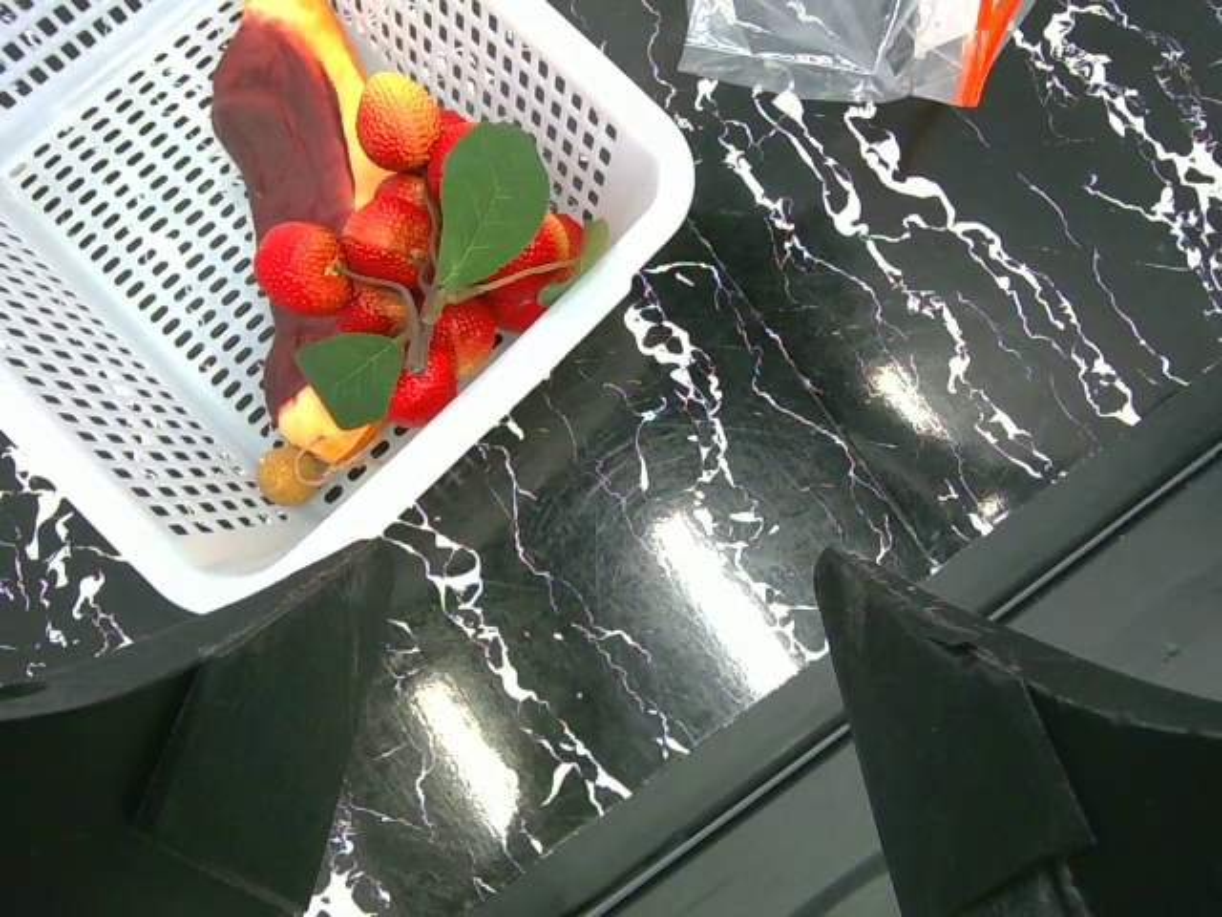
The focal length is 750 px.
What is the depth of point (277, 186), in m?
0.37
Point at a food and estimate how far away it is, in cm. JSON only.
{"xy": [396, 115], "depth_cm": 30.0}
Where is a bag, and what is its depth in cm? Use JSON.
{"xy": [812, 48], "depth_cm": 41.6}
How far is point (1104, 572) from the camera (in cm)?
38.0
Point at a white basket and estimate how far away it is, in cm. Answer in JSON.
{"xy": [134, 316], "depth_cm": 37.8}
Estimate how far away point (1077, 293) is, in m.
0.41
